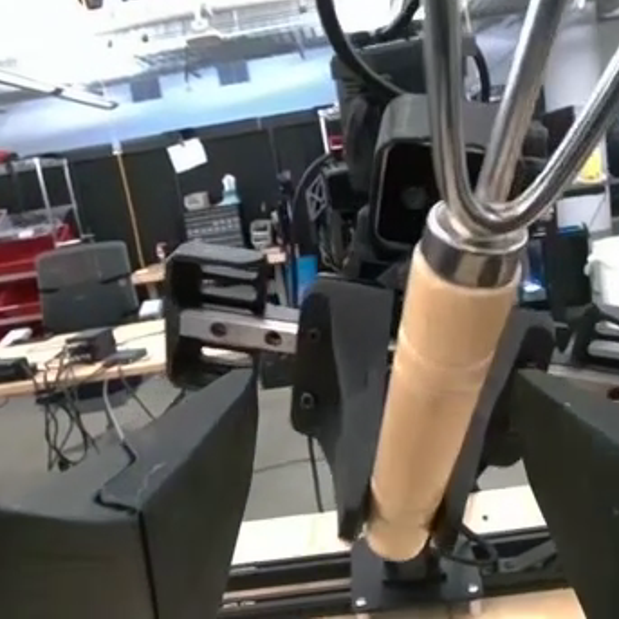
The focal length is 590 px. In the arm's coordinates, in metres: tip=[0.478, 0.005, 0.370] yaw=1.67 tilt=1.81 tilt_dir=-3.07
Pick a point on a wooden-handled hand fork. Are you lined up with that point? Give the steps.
Wooden-handled hand fork: at (432, 385)
Spot straight below the gripper: (390, 401)
Error right in the image ≈ 0.007 m
Error up in the image ≈ -0.006 m (as if seen from straight overhead; perspective puts the point's pixel above the landing spot)
Image right, in the arm's axes = (cos(yaw), sin(yaw)) = (cos(1.67), sin(1.67)) = (-0.099, 0.995)
Image up, in the arm's axes = (-sin(yaw), cos(yaw)) = (-0.995, -0.099)
Move = error right × image right + error up × image up = 0.007 × (-0.099, 0.995) + (-0.006) × (-0.995, -0.099) = (0.005, 0.008) m
Goal = tip + move = (0.478, 0.005) + (0.005, 0.008) = (0.483, 0.013) m
Distance to move = √(0.005² + 0.008²) = 0.009 m
Lined up (within 0.02 m)? 0.009 < 0.02, so yes
